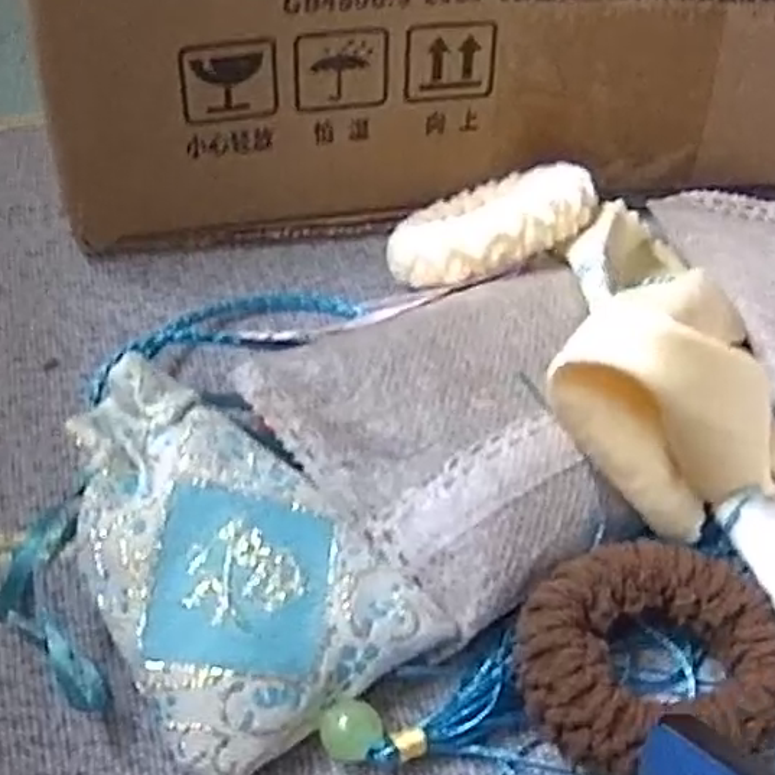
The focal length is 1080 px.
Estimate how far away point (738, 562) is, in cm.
17.4
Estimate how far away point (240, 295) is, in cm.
23.9
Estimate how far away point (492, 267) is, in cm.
21.7
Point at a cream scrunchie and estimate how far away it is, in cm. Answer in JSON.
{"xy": [515, 218], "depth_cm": 21.2}
